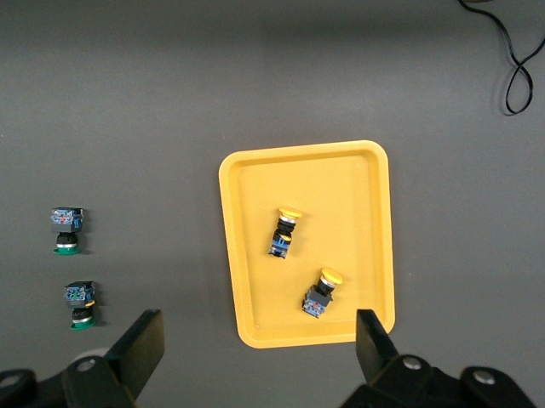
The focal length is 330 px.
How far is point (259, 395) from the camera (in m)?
0.607
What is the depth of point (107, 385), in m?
0.091
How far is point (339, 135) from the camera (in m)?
0.536
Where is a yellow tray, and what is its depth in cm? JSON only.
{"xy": [334, 182], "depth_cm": 54.5}
